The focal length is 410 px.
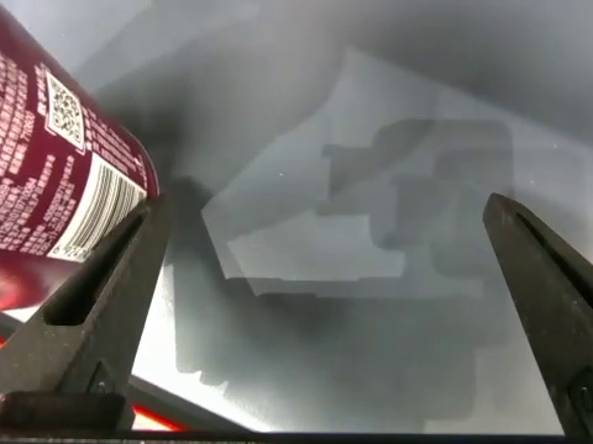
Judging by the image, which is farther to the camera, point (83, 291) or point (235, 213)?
point (235, 213)

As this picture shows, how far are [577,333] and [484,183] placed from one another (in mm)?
77

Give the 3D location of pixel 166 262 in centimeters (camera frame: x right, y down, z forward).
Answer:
(-4.4, 1.4, 13.8)

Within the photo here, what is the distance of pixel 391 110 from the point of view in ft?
0.499

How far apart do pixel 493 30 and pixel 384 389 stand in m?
0.143

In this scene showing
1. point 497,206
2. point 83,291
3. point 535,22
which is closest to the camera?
point 83,291

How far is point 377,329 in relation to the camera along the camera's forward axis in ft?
0.442

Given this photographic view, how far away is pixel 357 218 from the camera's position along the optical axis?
14.3 centimetres

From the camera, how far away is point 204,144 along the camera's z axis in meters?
0.146

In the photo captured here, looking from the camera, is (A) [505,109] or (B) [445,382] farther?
(A) [505,109]

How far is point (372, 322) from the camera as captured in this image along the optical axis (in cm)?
13.5

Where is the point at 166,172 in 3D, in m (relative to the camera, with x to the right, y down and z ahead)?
(-0.046, -0.018, 0.144)

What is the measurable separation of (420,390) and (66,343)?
10.5cm

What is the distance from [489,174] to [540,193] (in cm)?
1.9

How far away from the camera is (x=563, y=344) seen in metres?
0.086

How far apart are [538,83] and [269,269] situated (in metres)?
0.125

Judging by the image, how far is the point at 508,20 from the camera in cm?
16.3

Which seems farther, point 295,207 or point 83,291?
point 295,207

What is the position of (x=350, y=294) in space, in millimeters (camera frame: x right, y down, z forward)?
(18, 24, 137)

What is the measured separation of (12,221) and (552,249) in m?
0.119

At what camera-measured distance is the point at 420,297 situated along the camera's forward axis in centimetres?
13.8

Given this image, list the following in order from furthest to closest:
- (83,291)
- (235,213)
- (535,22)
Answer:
(535,22), (235,213), (83,291)

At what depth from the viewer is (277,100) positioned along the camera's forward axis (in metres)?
0.151
